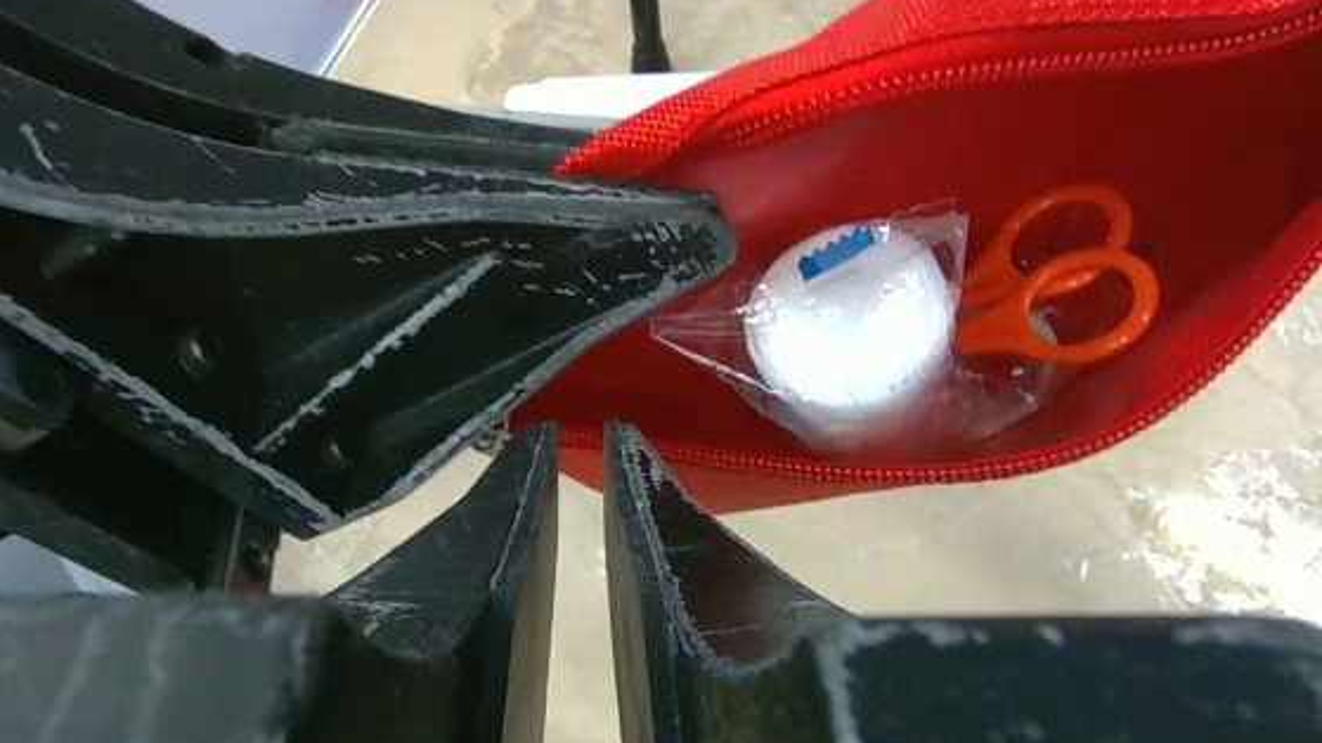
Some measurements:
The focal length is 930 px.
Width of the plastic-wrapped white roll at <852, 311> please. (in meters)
About 0.031 m.
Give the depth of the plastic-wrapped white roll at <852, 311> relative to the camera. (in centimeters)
About 14.1 cm.
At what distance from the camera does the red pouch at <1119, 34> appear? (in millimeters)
About 111 mm.
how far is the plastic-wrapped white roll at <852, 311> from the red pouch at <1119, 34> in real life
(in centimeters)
About 5.0 cm.
